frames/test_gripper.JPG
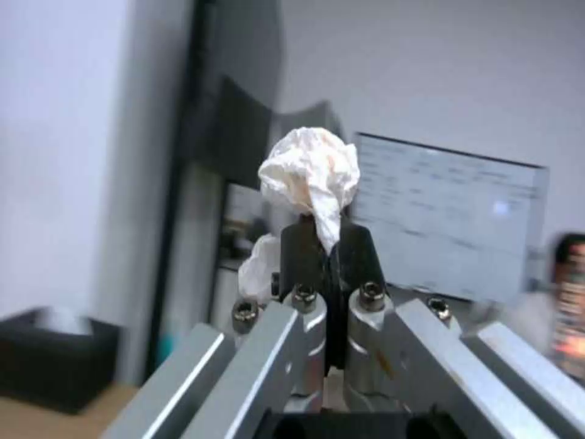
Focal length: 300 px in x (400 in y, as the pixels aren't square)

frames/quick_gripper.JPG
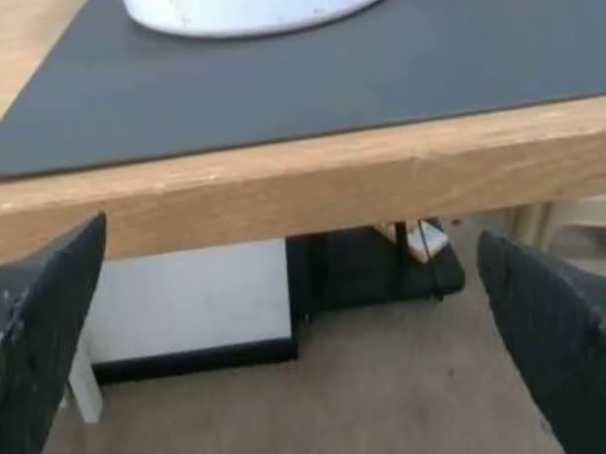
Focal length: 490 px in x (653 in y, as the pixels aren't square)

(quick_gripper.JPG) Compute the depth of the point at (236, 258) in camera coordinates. Estimated at 1.03 meters.
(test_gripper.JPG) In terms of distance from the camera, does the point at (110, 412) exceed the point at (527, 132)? No.
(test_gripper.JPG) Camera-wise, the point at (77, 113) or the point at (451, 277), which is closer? The point at (77, 113) is the nearer one.
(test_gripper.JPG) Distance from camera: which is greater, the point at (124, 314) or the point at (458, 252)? the point at (458, 252)
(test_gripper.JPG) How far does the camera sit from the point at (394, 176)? 2.73 meters from the camera.
